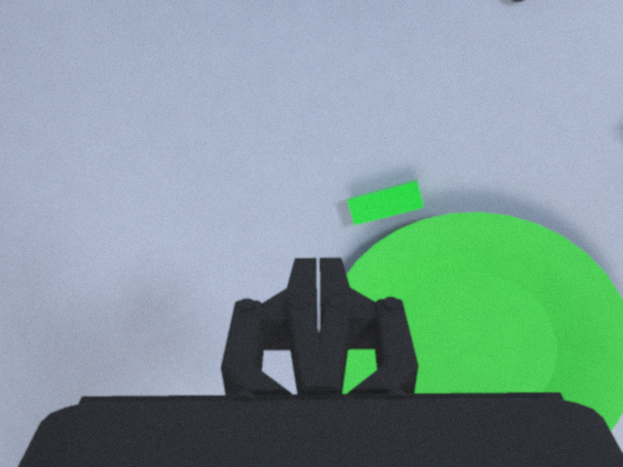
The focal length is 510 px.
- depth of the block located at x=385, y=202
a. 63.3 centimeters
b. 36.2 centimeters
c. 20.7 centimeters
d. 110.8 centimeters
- b
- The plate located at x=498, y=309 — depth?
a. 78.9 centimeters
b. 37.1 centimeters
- b
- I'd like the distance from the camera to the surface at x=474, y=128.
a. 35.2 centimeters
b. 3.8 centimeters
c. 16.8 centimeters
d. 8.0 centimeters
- a
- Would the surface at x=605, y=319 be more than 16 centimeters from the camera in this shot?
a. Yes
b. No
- a
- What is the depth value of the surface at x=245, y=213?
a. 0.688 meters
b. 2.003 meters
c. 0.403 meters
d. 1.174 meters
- c
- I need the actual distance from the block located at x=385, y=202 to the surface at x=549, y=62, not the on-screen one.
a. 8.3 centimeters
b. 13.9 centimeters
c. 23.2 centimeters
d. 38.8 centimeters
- b
